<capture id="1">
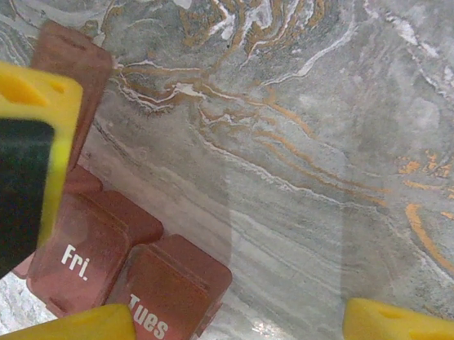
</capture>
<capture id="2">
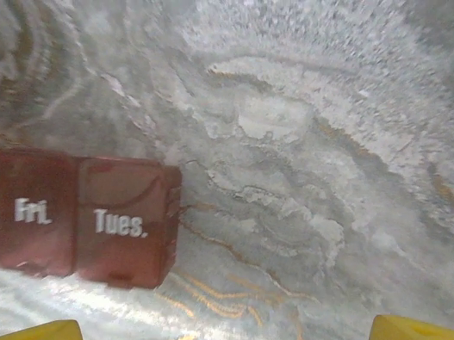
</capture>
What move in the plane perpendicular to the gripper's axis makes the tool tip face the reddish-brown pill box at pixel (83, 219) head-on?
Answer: Left by 4.3 cm; up by 2.5 cm
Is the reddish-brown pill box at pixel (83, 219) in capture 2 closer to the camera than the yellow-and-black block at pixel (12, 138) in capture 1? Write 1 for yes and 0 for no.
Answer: 0
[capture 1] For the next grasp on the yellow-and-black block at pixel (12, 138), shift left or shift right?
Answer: Left
